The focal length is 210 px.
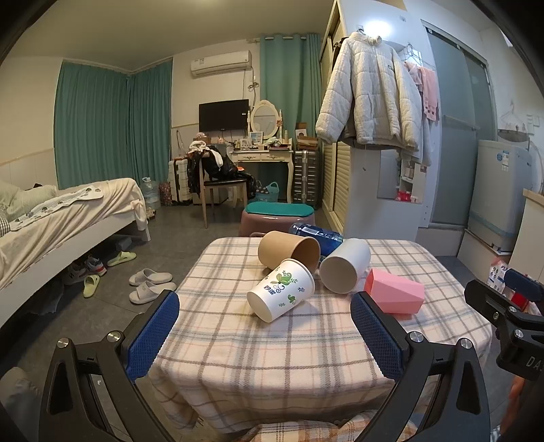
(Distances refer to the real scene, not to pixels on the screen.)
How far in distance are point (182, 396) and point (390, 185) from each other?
167.6cm

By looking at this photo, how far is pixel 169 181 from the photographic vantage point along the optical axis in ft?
8.865

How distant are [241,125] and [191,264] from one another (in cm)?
204.8

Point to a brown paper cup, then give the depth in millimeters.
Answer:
[289,249], 333 millimeters

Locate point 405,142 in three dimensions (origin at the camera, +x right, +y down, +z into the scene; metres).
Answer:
(0.764, -0.488, 0.862)

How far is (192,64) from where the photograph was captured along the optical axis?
2157mm

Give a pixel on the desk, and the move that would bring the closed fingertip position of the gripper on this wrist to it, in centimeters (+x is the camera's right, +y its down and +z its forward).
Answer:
[264, 360], offset (0.1, 12.0, 9.0)

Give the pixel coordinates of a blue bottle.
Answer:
(316, 235)

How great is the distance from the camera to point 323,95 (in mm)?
2197

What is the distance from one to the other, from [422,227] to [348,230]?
25.83 inches

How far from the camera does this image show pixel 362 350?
0.218 metres

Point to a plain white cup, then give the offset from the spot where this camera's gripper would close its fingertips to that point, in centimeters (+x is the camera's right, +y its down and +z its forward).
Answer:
[344,265], offset (12.7, 1.6, 18.1)

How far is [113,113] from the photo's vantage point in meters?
2.333

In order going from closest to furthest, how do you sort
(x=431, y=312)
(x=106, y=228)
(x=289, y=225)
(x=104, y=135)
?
(x=431, y=312), (x=289, y=225), (x=106, y=228), (x=104, y=135)

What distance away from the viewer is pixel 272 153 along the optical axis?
2315 mm

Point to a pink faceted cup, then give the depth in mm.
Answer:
[394,295], 253 mm

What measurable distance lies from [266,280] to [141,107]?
3.875 m

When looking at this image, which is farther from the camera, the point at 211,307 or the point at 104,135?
the point at 104,135

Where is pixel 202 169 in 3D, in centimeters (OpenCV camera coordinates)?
(-56.4, -58.0, 179.6)

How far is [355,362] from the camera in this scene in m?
0.204

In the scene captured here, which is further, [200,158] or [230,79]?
[230,79]

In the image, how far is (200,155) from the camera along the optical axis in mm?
1712
